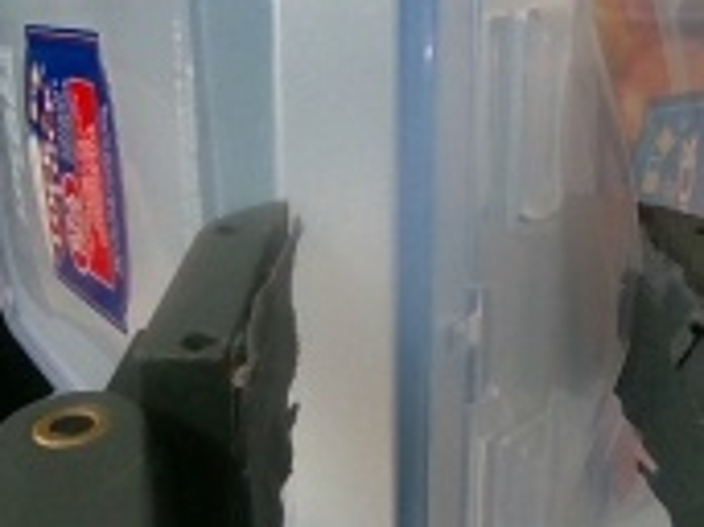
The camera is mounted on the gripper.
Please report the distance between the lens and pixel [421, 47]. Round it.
0.08 m

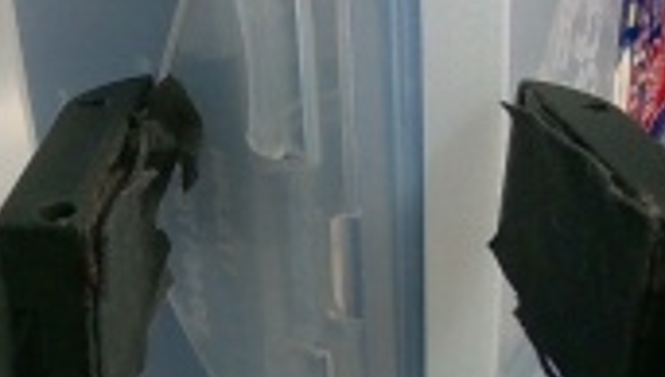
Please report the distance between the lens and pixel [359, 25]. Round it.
0.09 m

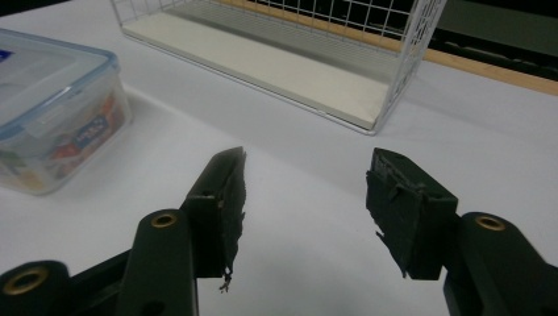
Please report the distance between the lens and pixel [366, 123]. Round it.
0.29 m

